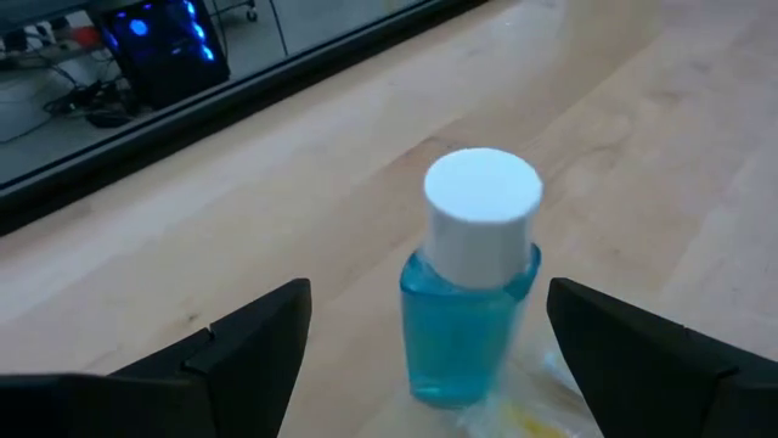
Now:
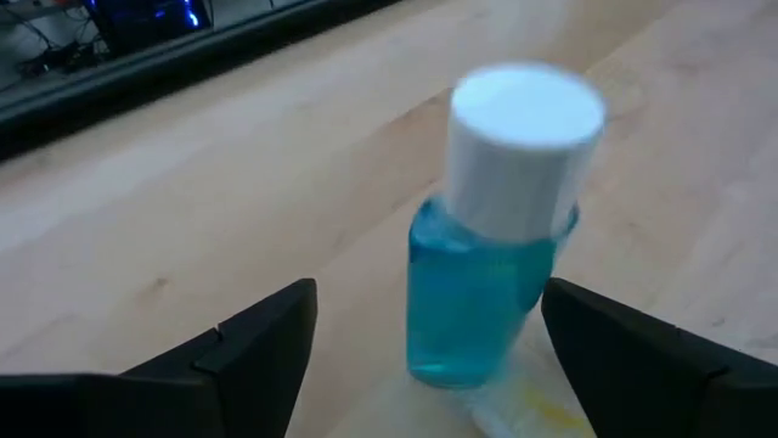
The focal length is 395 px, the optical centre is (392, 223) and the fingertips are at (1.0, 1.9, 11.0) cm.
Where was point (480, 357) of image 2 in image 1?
[471, 380]
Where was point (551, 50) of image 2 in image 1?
[542, 83]
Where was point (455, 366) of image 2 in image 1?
[450, 389]
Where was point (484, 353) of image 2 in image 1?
[474, 376]
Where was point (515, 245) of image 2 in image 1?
[486, 290]
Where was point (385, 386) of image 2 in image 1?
[389, 405]
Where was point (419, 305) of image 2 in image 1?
[412, 338]
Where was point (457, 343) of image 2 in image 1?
[447, 369]
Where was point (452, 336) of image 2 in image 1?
[442, 363]
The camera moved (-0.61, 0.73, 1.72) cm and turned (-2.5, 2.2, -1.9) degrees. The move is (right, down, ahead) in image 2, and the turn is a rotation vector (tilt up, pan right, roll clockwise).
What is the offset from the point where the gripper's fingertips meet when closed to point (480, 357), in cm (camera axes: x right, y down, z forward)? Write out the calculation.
Match in image 1: (471, 380)
Lens distortion: small
With the camera's turn undone = (471, 380) rotated by (2.5, -2.2, 1.9) degrees = (449, 362)
Parallax in x = 449 − 480 = -31 px
Pixels from centre = 449 − 392 = 57 px
Depth = (focal length × move right − pixels from centre × move ahead) / parallax = (395 × (-0.61) − 57 × 1.72) / (-31) = (-240.95 − 98.04) / (-31) = -338.99 / (-31) = 10.9 cm
Right of the camera = (x − centre x) × depth / focal length = (480 − 392) × 10.9 / 395 = 2.4 cm
Down from the camera = (y − centre y) × depth / focal length = (357 − 223) × 10.9 / 395 = 3.7 cm
Offset = (right, down, depth) − fingertips = (2.4, 3.7, 10.9) − (1.0, 1.9, 11.0) = (1.4, 1.8, -0.1) cm
Is that point where the fingertips would close? maybe
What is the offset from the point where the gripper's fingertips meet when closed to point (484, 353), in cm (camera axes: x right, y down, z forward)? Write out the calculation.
Match in image 1: (474, 376)
Lens distortion: small
With the camera's turn undone = (474, 376) rotated by (2.5, -2.2, 1.9) degrees = (452, 358)
Parallax in x = 452 − 484 = -32 px
Pixels from centre = 452 − 392 = 60 px
Depth = (focal length × move right − pixels from centre × move ahead) / parallax = (395 × (-0.61) − 60 × 1.72) / (-32) = (-240.95 − 103.2) / (-32) = -344.15 / (-32) = 10.8 cm
Right of the camera = (x − centre x) × depth / focal length = (484 − 392) × 10.8 / 395 = 2.5 cm
Down from the camera = (y − centre y) × depth / focal length = (353 − 223) × 10.8 / 395 = 3.6 cm
Offset = (right, down, depth) − fingertips = (2.5, 3.6, 10.8) − (1.0, 1.9, 11.0) = (1.5, 1.7, -0.2) cm
Is that point where the fingertips would close? maybe
